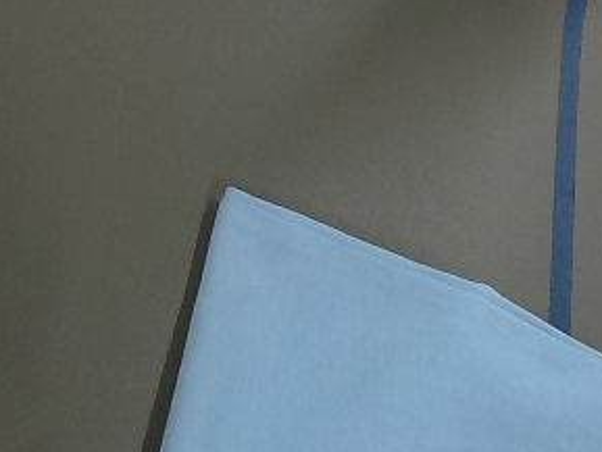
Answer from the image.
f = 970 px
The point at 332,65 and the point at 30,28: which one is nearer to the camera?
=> The point at 30,28.
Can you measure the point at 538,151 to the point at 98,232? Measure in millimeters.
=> 186 mm.
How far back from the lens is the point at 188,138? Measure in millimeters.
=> 321 mm.
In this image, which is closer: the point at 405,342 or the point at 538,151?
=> The point at 405,342.
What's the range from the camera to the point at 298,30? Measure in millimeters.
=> 357 mm.
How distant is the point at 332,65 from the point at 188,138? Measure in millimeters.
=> 69 mm.
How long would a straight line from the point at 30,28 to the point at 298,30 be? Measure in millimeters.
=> 100 mm.
